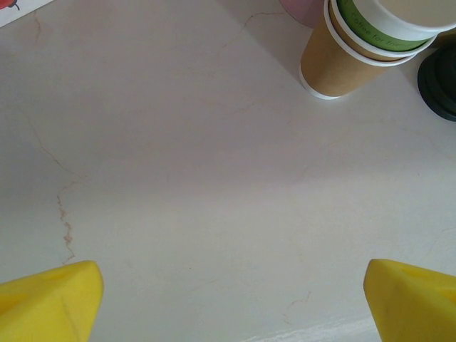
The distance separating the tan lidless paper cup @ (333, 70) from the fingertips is 21.5 cm.
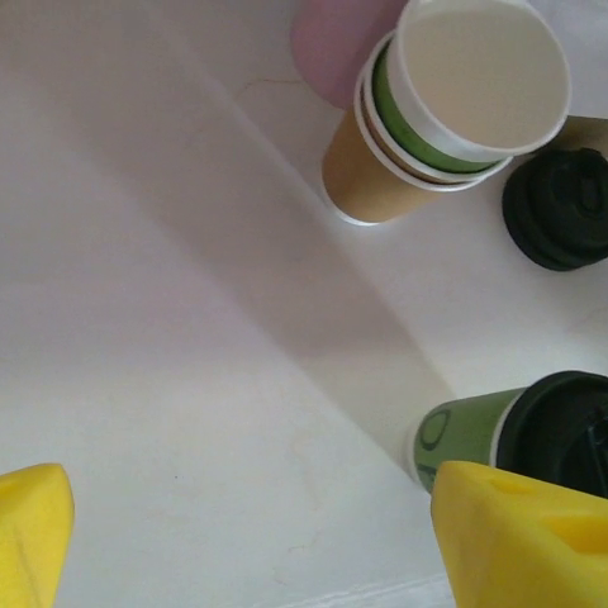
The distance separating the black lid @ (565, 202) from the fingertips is 34.9 cm.
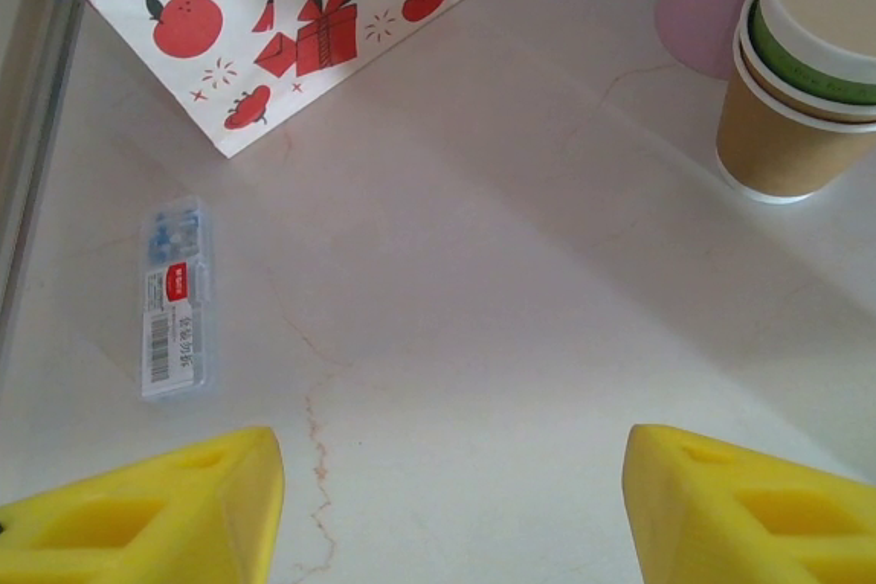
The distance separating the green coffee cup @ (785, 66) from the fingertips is 22.8 cm.
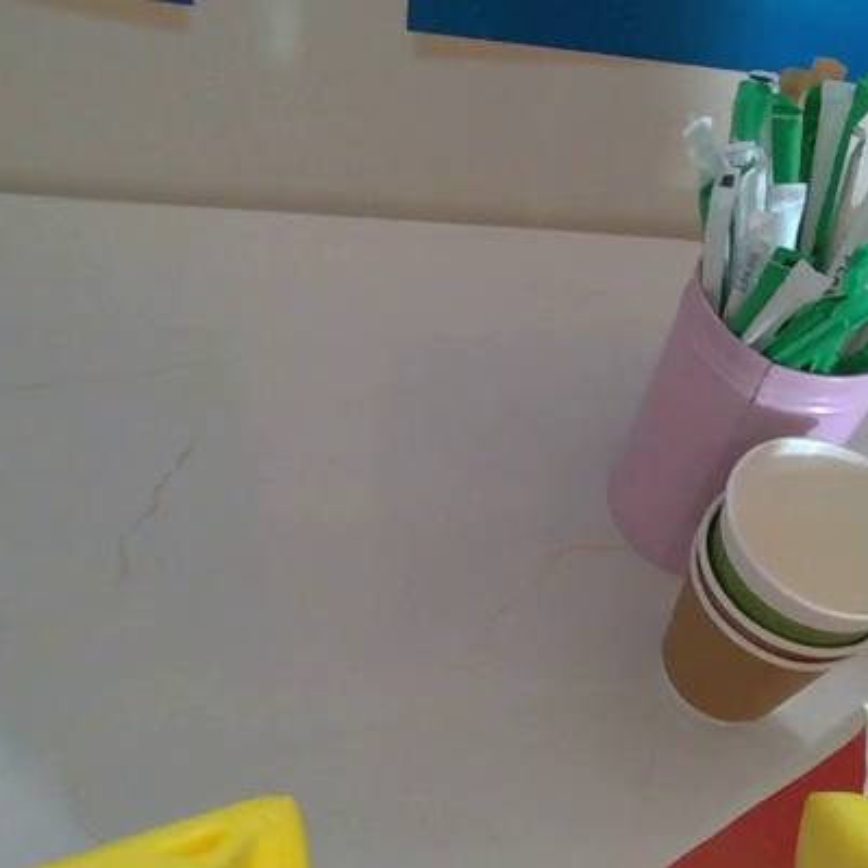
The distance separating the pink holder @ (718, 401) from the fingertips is 31.1 cm.
